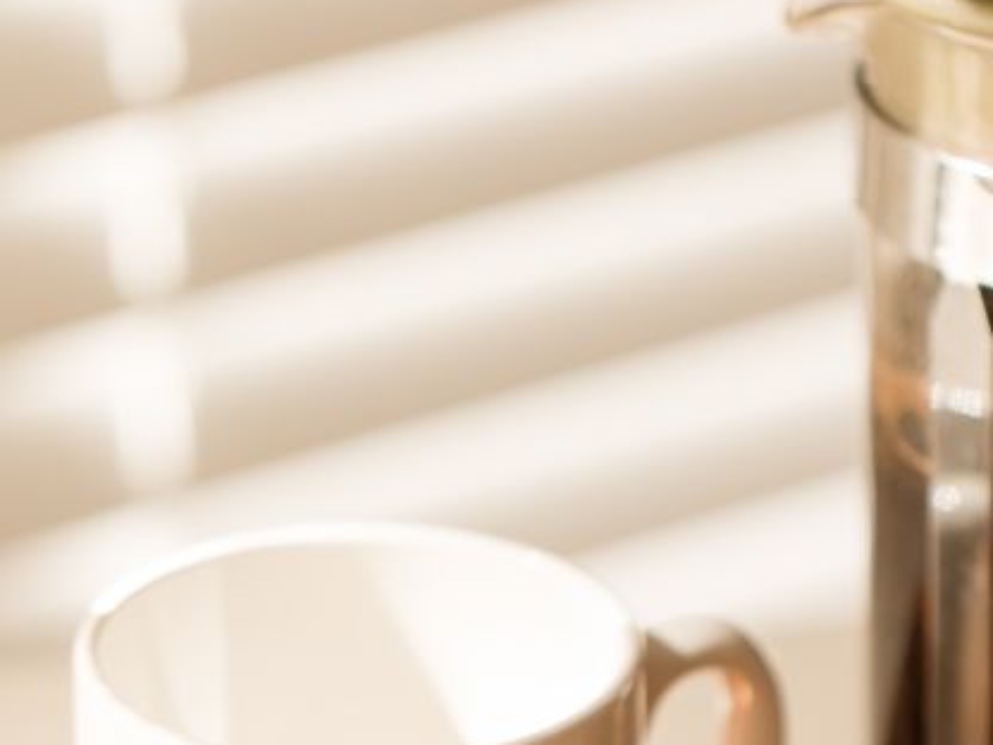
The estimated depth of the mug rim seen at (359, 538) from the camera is 0.83 m.
